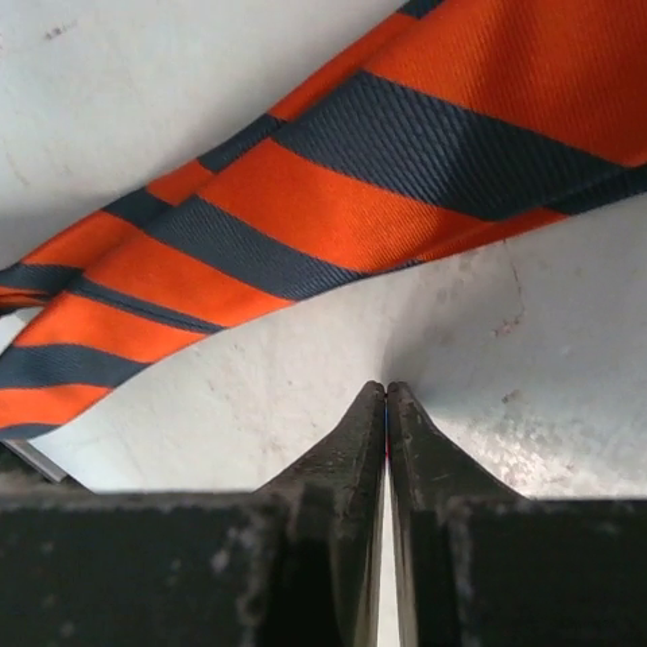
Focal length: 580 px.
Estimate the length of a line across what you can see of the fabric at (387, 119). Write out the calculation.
Actual size ≈ 4.2 cm
Edges: (358, 40), (440, 257)
Size in pixels = √((440 - 358)² + (257 - 40)²) = 232 px
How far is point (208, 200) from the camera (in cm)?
12.8
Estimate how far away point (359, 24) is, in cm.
10.6
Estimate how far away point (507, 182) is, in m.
0.100
